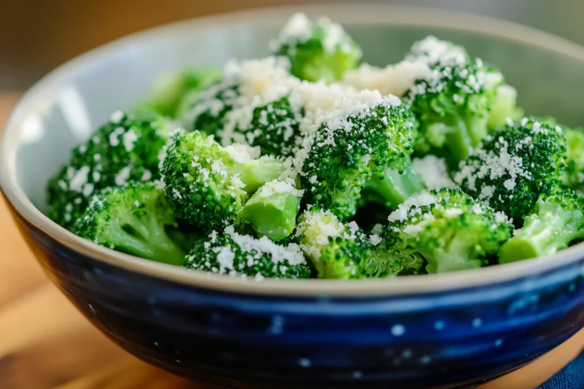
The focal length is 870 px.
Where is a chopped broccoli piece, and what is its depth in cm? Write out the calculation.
Position in the image: (447, 230)
Edges: (388, 226), (509, 234)
Apparent size = sqrt((509 - 388)^2 + (234 - 226)^2) = 121 px
Actual size: about 3.7 cm
Distance from the camera = focal length * actual size / apparent size = 870 * 3.7 / 121 = 26.6 cm
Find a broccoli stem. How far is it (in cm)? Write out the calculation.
Position in the image: (272, 214)
Edges: (239, 216), (297, 213)
Apparent size = sqrt((297 - 239)^2 + (216 - 213)^2) = 58 px
Actual size: about 1.8 cm
Distance from the camera = focal length * actual size / apparent size = 870 * 1.8 / 58 = 27.0 cm
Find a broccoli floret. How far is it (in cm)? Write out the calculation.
Position in the image: (247, 256)
Edges: (191, 250), (305, 263)
Apparent size = sqrt((305 - 191)^2 + (263 - 250)^2) = 115 px
Actual size: about 3.5 cm
Distance from the camera = focal length * actual size / apparent size = 870 * 3.5 / 115 = 26.5 cm
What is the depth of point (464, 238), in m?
0.264
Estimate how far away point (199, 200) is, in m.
0.280
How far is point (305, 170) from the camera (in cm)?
28.8
